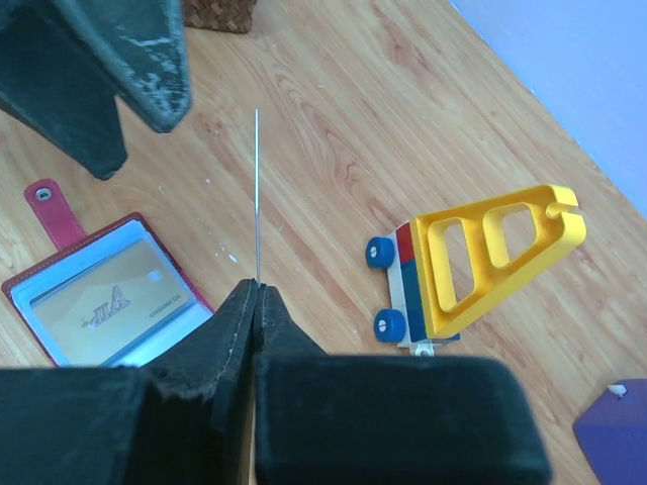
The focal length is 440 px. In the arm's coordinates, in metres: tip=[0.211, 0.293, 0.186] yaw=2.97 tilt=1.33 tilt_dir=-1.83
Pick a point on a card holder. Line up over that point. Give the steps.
Card holder: pixel (107, 302)
Where the gripper would land: (182, 368)
Gap right in the image ≈ -0.054 m
Gap up in the image ≈ 0.037 m
Image right, in the arm's axes = (cos(yaw), sin(yaw)) = (cos(2.97), sin(2.97)) = (-0.985, 0.171)
Image up, in the arm's axes = (-sin(yaw), cos(yaw)) = (-0.171, -0.985)
Move = gap right × image right + gap up × image up = -0.054 × (-0.985, 0.171) + 0.037 × (-0.171, -0.985) = (0.047, -0.046) m
New position = tip + move = (0.211, 0.293) + (0.047, -0.046) = (0.258, 0.247) m
Distance to move = √(0.047² + (-0.046)²) = 0.066 m
Lined up before moving (within 0.02 m)? 0.066 ≥ 0.02, so no
